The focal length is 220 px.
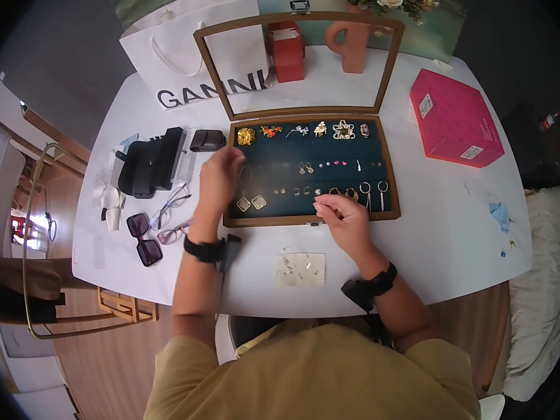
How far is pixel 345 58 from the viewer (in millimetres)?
477

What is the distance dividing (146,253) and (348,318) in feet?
1.689

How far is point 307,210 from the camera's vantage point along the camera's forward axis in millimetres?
412

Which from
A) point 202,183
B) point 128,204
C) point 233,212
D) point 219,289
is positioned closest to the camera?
point 202,183

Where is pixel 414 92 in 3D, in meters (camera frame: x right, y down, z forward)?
(0.366, -0.327, 0.436)

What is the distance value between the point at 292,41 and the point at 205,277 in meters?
0.598

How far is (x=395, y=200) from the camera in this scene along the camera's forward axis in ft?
1.260

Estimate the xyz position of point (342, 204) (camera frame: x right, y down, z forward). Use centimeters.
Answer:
(9.9, -0.9, 33.1)

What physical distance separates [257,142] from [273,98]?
14.3cm

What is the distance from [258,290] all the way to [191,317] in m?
0.144

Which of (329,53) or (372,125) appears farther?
(329,53)

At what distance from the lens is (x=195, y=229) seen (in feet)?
1.092

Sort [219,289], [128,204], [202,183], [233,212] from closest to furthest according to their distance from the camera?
[202,183], [219,289], [233,212], [128,204]

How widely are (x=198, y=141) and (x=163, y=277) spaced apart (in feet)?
1.066

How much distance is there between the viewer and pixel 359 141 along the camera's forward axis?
440 mm

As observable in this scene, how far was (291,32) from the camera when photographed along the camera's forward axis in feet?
1.451

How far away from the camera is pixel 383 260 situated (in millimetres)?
324

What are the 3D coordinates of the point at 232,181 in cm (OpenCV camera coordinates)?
(-8.3, -4.9, 36.5)

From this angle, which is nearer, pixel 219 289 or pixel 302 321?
pixel 219 289

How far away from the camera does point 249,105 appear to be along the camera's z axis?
49.9 centimetres

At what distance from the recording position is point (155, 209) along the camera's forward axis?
47.3cm

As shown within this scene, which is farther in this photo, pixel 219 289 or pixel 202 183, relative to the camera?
pixel 219 289

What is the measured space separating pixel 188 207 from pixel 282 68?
0.438 metres
